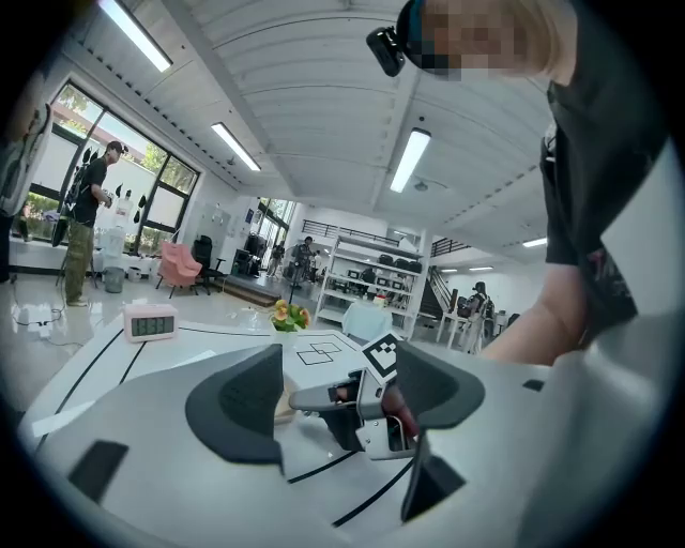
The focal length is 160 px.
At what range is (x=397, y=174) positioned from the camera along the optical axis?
1.919m

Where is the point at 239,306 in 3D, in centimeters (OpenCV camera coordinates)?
(-186.4, 66.3, 261.3)

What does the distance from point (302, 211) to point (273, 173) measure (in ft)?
3.861

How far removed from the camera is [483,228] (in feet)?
9.480

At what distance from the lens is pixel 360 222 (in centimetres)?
385.6

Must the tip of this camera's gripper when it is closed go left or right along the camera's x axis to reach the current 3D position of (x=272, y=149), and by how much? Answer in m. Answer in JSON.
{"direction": "left", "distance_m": 1.188}

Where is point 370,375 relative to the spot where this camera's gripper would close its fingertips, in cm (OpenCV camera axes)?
(2.6, 6.8, 5.6)

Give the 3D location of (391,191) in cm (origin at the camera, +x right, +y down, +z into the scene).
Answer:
(95.3, -152.6, 283.4)

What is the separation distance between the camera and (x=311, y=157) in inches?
92.30

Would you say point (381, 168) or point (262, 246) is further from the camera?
point (262, 246)

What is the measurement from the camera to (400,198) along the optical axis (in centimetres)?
299.1

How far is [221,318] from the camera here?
1.950 meters

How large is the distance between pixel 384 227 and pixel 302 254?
2.102m

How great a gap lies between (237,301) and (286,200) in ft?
8.375

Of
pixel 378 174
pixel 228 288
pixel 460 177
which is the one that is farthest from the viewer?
pixel 228 288

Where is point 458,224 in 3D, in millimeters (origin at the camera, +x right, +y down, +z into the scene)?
(2536, -1002, 2970)

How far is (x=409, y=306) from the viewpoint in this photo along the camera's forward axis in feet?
10.767

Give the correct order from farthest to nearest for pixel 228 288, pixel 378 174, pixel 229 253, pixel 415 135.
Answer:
pixel 229 253 > pixel 228 288 > pixel 378 174 > pixel 415 135

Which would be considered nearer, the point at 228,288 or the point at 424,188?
the point at 424,188

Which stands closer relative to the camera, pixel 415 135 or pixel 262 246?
pixel 415 135

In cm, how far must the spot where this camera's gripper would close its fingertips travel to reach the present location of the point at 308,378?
33.4

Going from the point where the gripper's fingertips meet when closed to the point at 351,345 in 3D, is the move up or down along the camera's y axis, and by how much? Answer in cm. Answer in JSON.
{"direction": "down", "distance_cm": 24.6}

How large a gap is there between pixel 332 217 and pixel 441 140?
2.873m

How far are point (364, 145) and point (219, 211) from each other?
3.505 m

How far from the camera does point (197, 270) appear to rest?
7.409ft

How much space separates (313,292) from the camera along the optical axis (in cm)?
369.2

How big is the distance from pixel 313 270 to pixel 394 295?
1969 millimetres
